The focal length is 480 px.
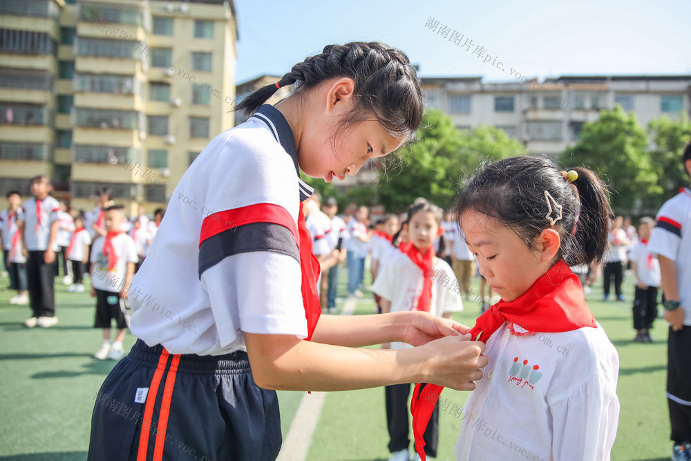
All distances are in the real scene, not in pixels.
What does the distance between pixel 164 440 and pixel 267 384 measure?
1.23 feet

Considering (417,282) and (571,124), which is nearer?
(417,282)

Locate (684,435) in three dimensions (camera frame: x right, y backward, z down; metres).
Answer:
(2.25, -3.20, 1.36)

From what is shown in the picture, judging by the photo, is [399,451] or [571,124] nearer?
[399,451]

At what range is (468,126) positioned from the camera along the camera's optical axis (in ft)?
143

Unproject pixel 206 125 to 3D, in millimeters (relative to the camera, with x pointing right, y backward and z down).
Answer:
(-9947, -34469, -7504)

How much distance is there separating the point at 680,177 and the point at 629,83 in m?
12.3

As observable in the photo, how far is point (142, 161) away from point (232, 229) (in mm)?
36480

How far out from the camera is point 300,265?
1.10 metres

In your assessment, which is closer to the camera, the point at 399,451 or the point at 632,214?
the point at 399,451

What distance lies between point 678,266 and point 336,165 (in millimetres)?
3140

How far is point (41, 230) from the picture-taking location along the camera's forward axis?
24.4ft

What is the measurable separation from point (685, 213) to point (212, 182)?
11.4 feet

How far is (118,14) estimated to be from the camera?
32.9 m

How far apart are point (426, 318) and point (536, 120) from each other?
4516 centimetres

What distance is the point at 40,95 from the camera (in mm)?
33281

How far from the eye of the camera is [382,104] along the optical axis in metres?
1.37

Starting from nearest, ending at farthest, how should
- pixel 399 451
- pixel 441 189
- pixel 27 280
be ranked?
pixel 399 451
pixel 27 280
pixel 441 189

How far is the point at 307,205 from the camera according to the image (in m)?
6.58

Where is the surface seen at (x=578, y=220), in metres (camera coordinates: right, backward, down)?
(0.82, -1.70, -0.03)

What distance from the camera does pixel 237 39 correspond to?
4025 cm

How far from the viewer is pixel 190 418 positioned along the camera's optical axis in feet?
4.11

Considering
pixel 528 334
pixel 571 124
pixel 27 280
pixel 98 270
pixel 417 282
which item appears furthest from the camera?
pixel 571 124
